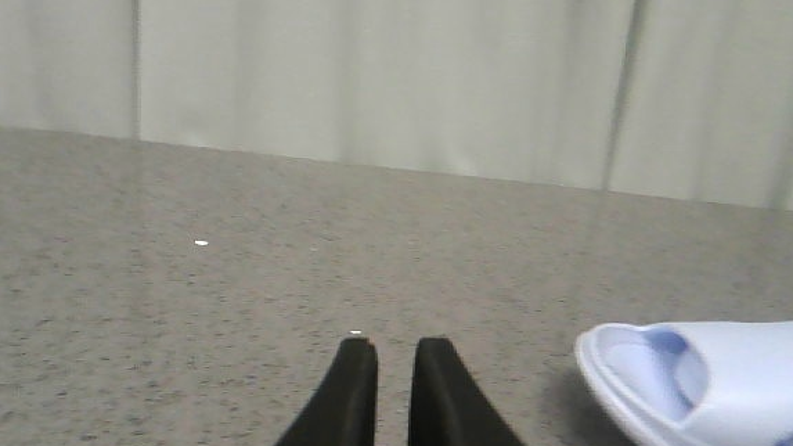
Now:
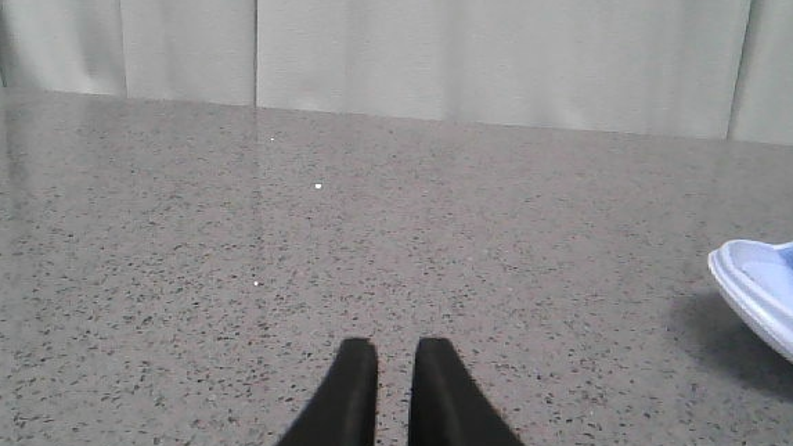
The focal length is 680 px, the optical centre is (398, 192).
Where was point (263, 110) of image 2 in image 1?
[145, 144]
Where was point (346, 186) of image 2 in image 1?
[232, 242]
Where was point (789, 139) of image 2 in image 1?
[657, 191]
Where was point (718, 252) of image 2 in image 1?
[587, 338]
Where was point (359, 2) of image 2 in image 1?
[252, 40]
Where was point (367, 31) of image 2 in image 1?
[260, 69]
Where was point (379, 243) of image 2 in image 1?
[264, 313]
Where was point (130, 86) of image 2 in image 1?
out of view
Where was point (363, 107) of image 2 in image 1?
[254, 145]
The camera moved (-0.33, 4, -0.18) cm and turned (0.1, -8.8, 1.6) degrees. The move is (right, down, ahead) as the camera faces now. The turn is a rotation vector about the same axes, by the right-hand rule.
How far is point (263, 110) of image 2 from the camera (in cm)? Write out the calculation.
In image 1: (145, 144)
Lens distortion: small
Corrected for the turn = (145, 144) rotated by (-0.1, 8.8, -1.6) degrees = (257, 153)
Disparity in y = 153 − 110 = 43 px
Pixels from centre = 153 − 192 = -39 px
Depth = (focal length × move down − pixels from centre × move ahead) / disparity = (680 × 4 − (-39) × (-0.18)) / 43 = (2720 − 7.02) / 43 = 2712.98 / 43 = 63.1 cm
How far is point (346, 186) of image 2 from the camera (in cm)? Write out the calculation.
In image 1: (232, 242)
Lens distortion: small
Corrected for the turn = (232, 242) rotated by (-0.1, 8.8, -1.6) degrees = (341, 245)
Disparity in y = 245 − 186 = 59 px
Pixels from centre = 245 − 192 = 53 px
Depth = (focal length × move down − pixels from centre × move ahead) / disparity = (680 × 4 − 53 × (-0.18)) / 59 = (2720 − (-9.54)) / 59 = 2729.54 / 59 = 46.3 cm
